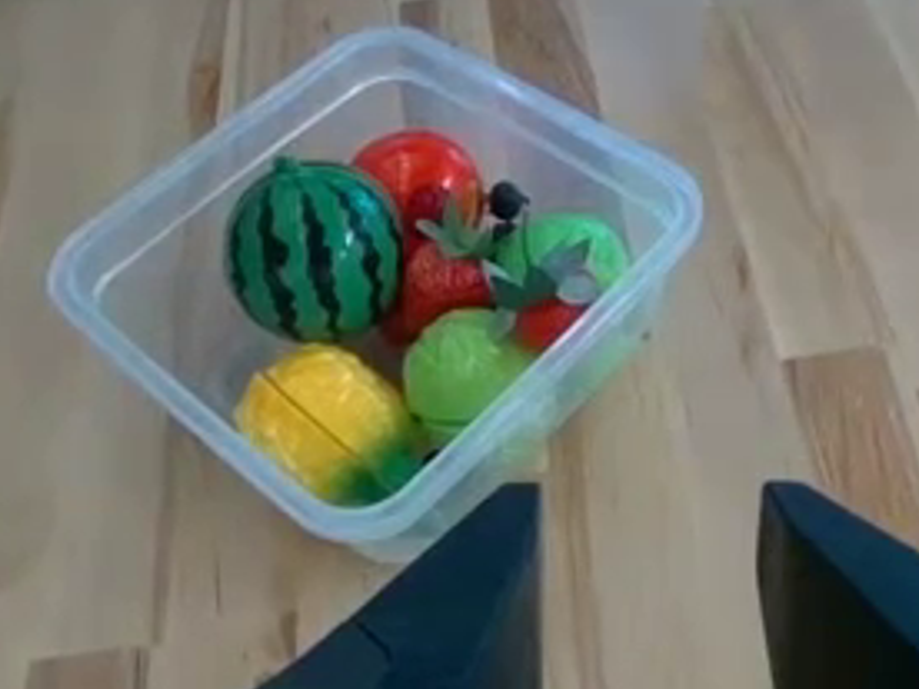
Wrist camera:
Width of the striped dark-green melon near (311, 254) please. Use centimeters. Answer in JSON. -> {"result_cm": 5.8}
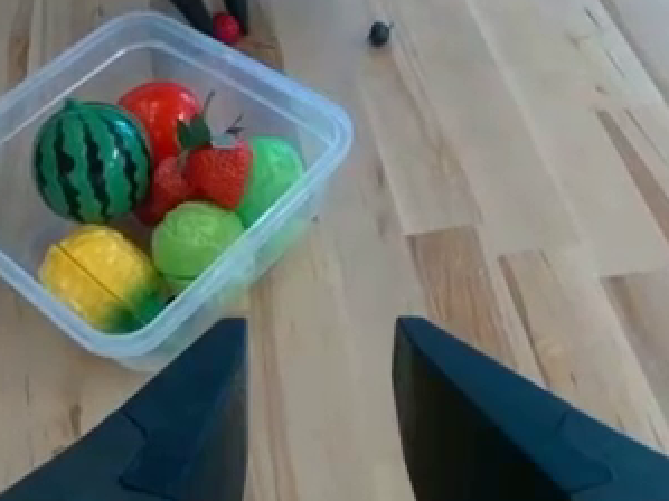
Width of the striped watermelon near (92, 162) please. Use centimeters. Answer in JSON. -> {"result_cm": 5.8}
